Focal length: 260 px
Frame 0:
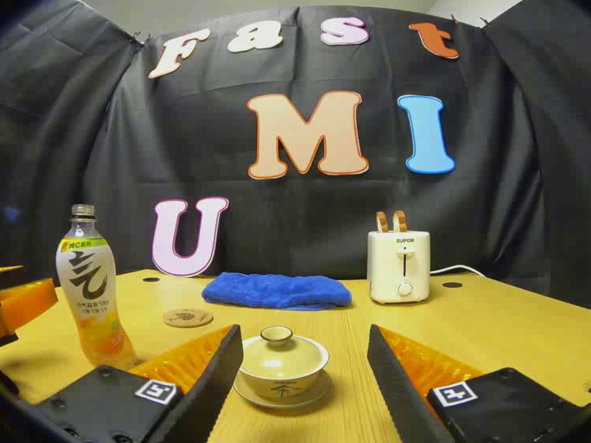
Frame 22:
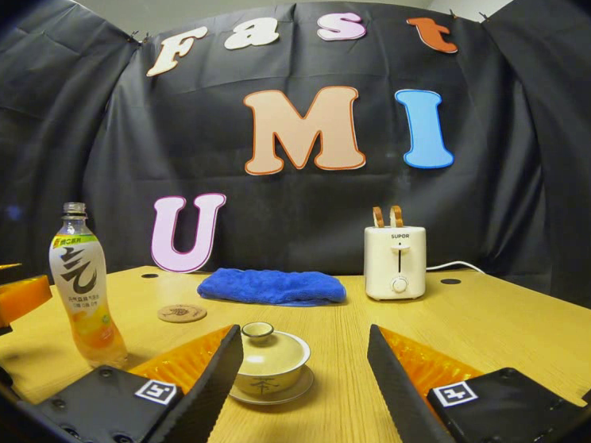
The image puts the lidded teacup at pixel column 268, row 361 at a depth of 173 mm.
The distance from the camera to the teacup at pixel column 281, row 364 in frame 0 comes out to 173 mm.
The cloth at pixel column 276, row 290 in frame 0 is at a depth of 558 mm.
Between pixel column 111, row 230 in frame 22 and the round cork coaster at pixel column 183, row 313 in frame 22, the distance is 798 mm.
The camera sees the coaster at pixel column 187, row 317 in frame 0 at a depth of 412 mm.
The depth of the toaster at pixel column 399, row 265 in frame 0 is 477 mm.
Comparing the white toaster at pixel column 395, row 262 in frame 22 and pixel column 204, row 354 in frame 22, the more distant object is the white toaster at pixel column 395, row 262 in frame 22.
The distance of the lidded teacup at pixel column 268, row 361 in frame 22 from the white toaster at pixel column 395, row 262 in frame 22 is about 375 mm.
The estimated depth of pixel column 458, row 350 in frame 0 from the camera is 243 mm.
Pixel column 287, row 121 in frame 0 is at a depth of 792 mm.
